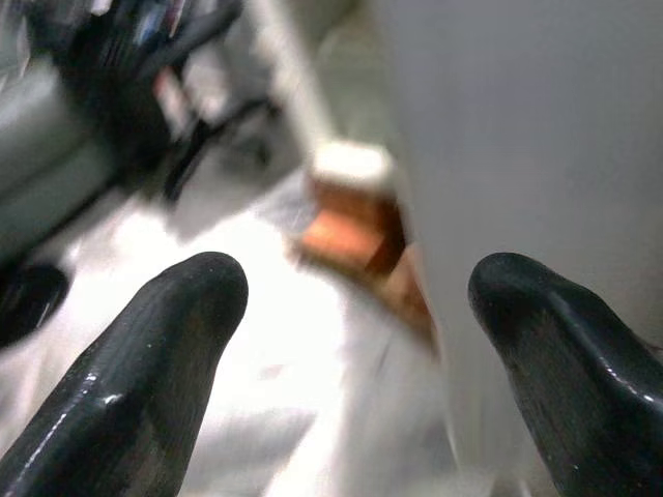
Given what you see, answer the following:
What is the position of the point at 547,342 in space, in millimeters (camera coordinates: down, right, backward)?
(17, 38, -73)

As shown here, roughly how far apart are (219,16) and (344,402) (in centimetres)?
103.0

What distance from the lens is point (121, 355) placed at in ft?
0.20

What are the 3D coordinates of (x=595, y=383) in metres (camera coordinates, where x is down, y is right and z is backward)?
(0.021, 0.039, -0.061)

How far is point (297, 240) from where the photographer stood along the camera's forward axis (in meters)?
1.11

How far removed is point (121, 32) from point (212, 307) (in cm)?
117.9

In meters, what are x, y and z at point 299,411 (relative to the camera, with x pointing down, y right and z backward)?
(0.327, -0.065, -0.821)

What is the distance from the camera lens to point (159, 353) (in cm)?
6.3

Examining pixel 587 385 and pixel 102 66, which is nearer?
pixel 587 385

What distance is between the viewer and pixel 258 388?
87.1cm

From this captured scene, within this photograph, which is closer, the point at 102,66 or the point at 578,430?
the point at 578,430

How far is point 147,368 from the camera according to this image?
61 millimetres

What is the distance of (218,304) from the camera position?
0.285 ft

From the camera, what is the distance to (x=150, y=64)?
106.2cm

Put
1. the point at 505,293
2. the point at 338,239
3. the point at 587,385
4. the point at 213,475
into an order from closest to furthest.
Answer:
the point at 587,385, the point at 505,293, the point at 213,475, the point at 338,239

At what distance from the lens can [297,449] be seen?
782 mm

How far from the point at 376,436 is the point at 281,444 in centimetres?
18.3

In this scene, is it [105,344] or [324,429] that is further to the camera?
[324,429]

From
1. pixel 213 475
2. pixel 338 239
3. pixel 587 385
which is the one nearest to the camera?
pixel 587 385

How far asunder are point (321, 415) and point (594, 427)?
808 mm

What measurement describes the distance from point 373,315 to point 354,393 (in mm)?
170

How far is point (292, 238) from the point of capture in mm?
1116

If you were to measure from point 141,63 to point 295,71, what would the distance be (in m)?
0.50
